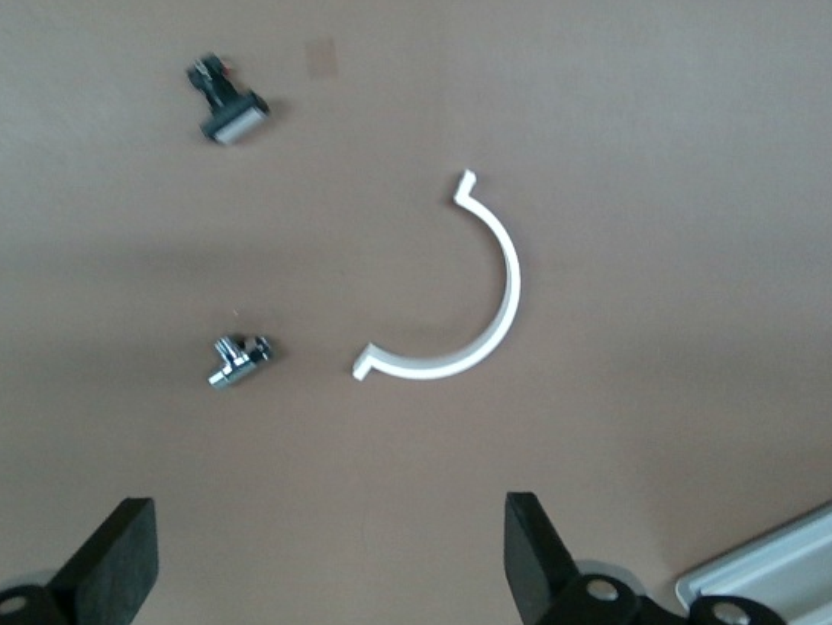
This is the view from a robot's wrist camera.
how far forward must the claw go to be level with the white C-shaped strip
=> 345 mm
How far must I translate sideways so my jaws align with the white C-shaped strip?
=> Right by 46 mm
